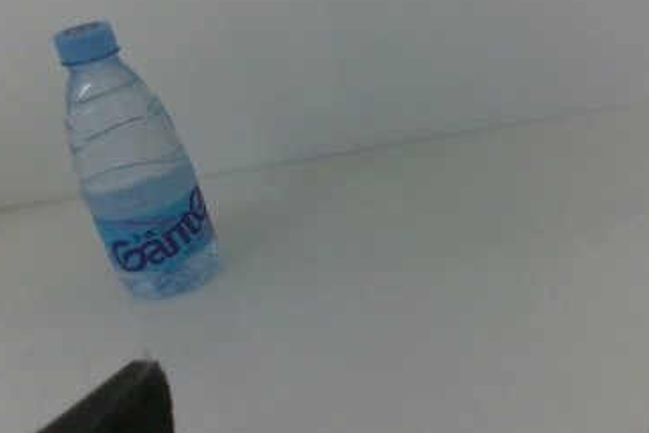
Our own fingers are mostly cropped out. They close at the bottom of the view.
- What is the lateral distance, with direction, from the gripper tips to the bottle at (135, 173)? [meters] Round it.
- left: 0.14 m
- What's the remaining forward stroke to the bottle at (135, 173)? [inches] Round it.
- 13 in
